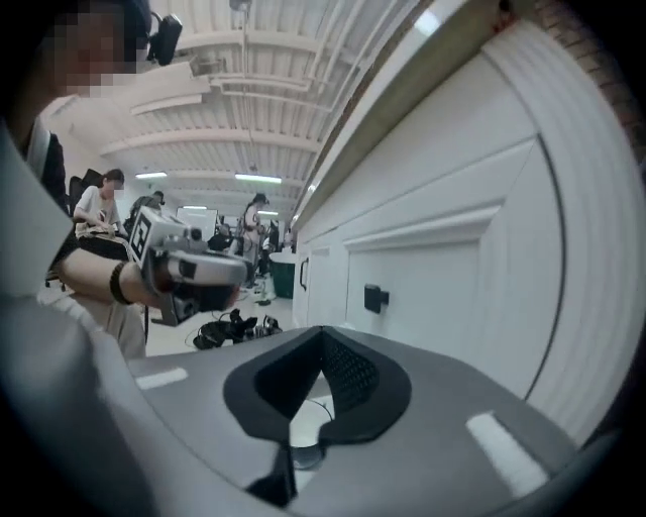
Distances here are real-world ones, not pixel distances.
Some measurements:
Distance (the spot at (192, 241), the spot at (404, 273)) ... 29.0 centimeters
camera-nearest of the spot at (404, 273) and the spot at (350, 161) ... The spot at (404, 273)
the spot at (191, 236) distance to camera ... 19.2 centimeters
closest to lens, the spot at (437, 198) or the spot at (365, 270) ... The spot at (437, 198)
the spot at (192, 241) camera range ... 19.3 centimeters
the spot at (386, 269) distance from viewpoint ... 16.7 centimeters
